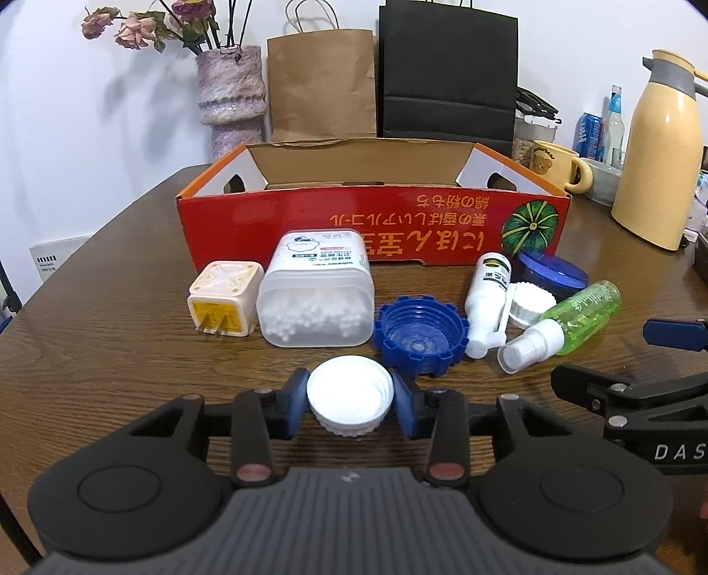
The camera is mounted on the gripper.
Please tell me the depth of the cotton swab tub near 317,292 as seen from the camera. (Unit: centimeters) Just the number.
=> 18.3
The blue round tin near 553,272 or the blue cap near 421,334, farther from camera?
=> blue round tin
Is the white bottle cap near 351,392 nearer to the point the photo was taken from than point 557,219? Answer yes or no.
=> yes
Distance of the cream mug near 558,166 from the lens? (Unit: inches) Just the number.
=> 19.1
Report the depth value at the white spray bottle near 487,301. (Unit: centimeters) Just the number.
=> 19.4
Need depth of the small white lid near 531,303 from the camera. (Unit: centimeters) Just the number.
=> 20.5
